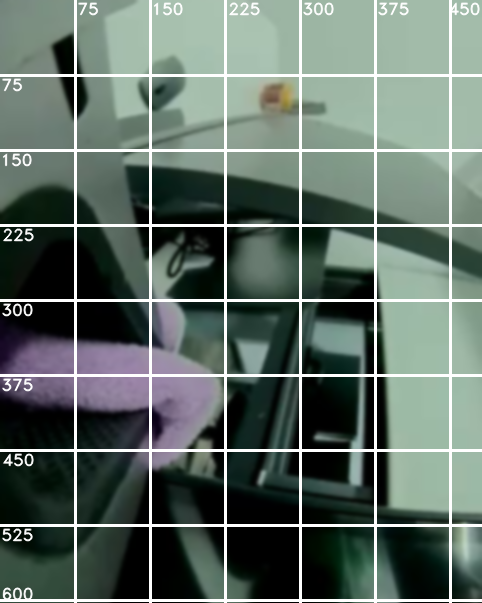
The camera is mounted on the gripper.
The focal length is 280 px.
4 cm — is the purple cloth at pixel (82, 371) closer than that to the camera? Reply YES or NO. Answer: NO
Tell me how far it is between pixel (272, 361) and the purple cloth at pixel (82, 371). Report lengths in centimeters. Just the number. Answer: 75.8
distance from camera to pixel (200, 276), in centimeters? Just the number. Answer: 51.5
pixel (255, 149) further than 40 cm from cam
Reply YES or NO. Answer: NO
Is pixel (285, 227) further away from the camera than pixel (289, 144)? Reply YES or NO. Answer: YES
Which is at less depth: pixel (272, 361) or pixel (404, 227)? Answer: pixel (404, 227)
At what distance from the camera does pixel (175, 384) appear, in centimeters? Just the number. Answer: 9.9
